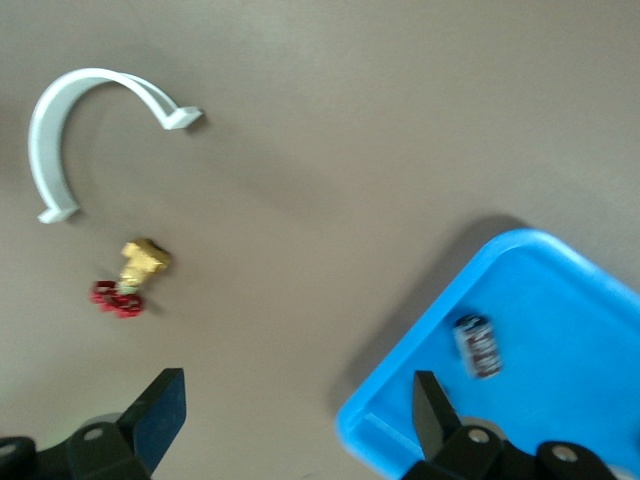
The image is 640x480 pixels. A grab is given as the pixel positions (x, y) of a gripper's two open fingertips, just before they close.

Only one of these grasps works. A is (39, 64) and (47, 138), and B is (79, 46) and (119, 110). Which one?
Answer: B

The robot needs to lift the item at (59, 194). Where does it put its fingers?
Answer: [[69, 54], [77, 131]]

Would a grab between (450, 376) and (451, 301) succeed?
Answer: No

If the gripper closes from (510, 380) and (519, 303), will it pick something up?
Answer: No

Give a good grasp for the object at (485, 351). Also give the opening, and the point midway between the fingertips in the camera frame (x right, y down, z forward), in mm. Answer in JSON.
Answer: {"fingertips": [[446, 345], [506, 337]], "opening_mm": 51, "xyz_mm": [133, 85, 336]}

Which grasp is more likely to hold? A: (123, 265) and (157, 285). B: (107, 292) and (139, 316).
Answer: A

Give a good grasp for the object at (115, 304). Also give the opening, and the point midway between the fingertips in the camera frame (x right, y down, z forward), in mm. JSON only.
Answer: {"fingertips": [[123, 262], [156, 286]], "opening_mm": 41, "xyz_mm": [-183, 30, 385]}

